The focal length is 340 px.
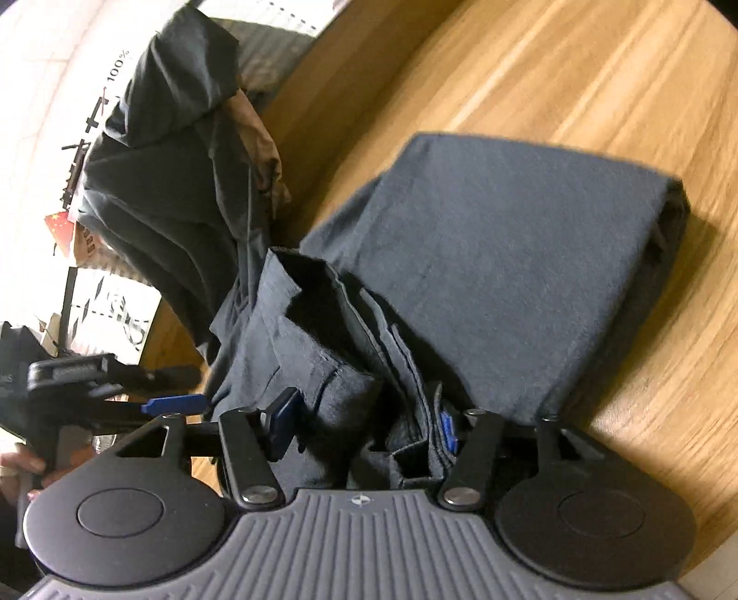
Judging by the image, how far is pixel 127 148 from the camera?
384 mm

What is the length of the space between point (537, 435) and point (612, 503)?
33mm

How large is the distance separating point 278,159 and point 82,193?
0.333m

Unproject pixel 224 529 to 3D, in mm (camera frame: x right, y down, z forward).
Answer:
(-23, 36, 46)

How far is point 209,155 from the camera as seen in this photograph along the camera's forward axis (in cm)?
40.5

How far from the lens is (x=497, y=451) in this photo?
2.84 inches

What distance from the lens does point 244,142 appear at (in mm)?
424

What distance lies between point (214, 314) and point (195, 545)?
53.2 cm

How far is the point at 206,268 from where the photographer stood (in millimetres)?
492

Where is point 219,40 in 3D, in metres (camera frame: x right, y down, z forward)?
(-0.191, -0.367, 0.325)

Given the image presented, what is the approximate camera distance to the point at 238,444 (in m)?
0.076

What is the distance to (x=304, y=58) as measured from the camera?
40.0 cm

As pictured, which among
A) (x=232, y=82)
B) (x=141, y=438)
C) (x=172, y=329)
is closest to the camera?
(x=141, y=438)

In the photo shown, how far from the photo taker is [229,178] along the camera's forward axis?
41.9 cm

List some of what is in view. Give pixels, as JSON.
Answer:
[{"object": "wooden table", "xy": [600, 83]}, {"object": "folded garment", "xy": [498, 240]}]

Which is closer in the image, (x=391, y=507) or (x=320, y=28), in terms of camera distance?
(x=391, y=507)

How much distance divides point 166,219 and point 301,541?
51.6cm
